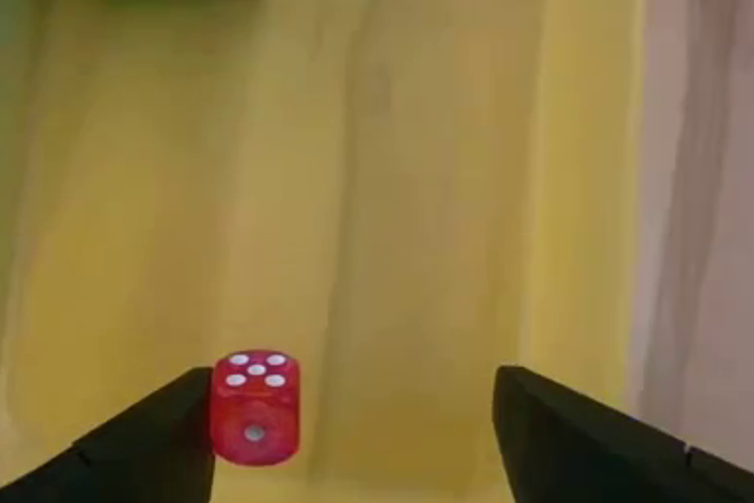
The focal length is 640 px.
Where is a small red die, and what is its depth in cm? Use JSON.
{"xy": [253, 407], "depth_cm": 9.7}
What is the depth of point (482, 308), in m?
0.19
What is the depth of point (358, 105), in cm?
20.4
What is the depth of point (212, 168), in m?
0.21
